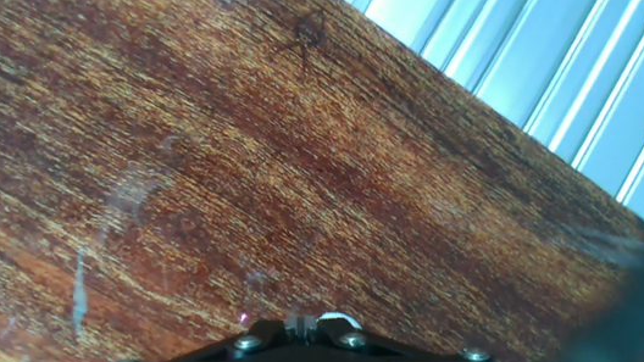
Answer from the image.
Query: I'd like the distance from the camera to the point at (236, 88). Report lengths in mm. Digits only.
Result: 283
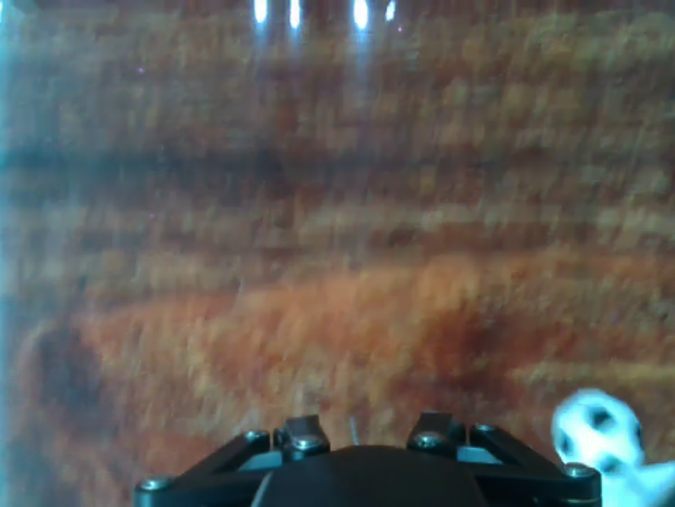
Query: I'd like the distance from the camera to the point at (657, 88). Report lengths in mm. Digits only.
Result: 280
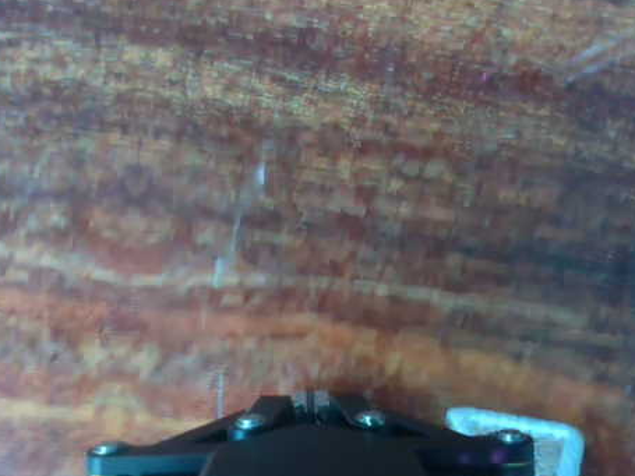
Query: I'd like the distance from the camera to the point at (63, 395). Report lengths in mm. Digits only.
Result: 267
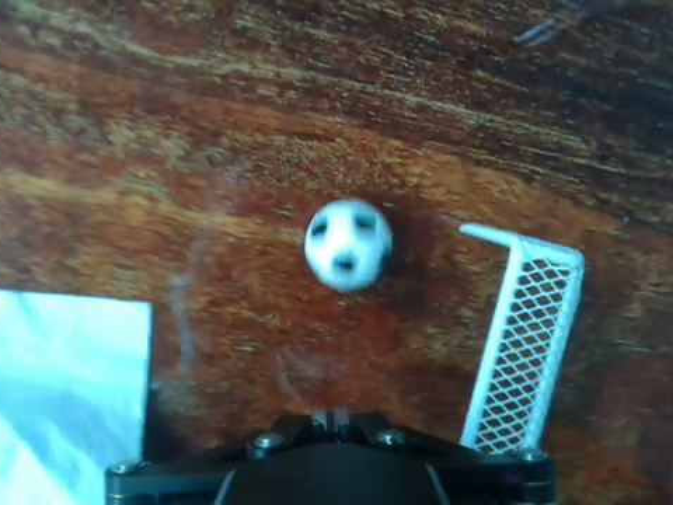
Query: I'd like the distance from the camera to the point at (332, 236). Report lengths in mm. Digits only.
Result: 243
